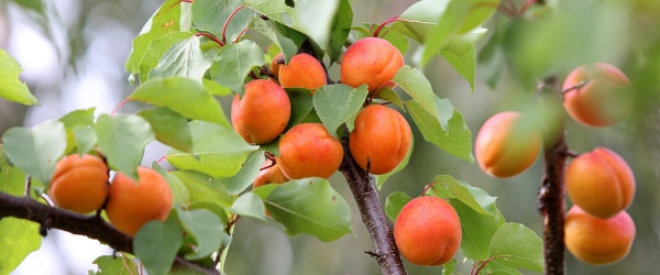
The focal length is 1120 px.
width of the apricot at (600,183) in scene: 4.6 cm
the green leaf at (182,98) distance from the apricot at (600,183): 28.6 cm
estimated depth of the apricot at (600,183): 70.5 cm
